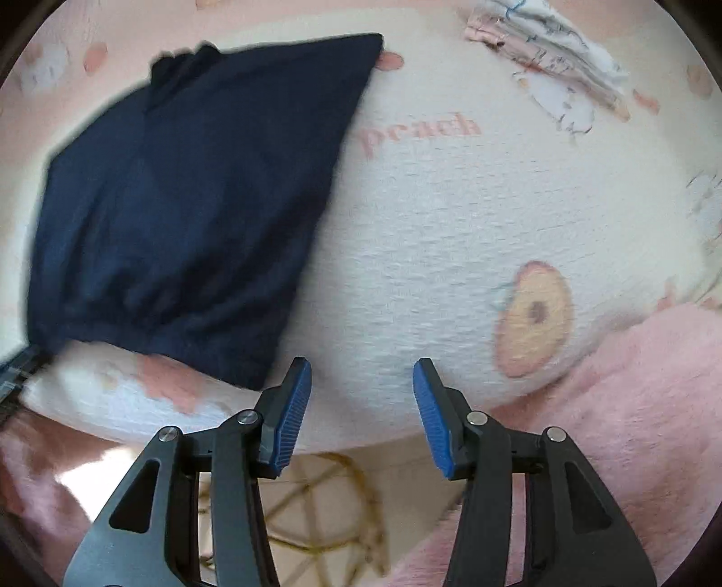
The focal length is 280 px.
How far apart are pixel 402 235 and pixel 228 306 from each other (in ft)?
0.266

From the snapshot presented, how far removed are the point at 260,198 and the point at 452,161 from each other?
0.093 meters

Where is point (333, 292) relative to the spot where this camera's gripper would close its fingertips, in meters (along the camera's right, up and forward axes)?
(-0.013, 0.040, -0.010)

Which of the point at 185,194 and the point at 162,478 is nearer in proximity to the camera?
the point at 162,478

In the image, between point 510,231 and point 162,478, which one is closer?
point 162,478

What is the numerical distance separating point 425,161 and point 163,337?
15.1 cm

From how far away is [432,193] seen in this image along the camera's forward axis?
11.9 cm

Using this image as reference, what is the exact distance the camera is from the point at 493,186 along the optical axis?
0.392 feet

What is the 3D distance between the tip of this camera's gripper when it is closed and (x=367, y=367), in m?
0.013

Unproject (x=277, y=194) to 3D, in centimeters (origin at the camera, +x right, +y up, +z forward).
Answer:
(-3.5, 4.5, 10.8)

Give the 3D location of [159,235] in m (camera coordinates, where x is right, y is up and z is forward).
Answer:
(-0.093, 0.031, 0.102)

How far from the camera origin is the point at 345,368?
0.120 m

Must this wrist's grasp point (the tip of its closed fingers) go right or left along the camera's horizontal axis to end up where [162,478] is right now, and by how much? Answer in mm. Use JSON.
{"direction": "left", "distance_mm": 48}

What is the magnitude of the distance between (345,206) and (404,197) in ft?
0.089

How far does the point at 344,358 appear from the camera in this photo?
120 millimetres

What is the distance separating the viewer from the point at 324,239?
0.394 ft

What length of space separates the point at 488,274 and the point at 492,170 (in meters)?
0.056

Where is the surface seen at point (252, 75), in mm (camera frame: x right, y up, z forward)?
(-59, 123, 105)

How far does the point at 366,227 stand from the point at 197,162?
0.288 feet

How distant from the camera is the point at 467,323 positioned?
117 mm

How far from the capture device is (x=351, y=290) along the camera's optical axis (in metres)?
0.119

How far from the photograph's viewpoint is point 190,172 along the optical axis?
0.336 feet

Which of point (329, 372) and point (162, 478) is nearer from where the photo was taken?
point (162, 478)

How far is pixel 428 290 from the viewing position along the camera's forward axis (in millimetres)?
118
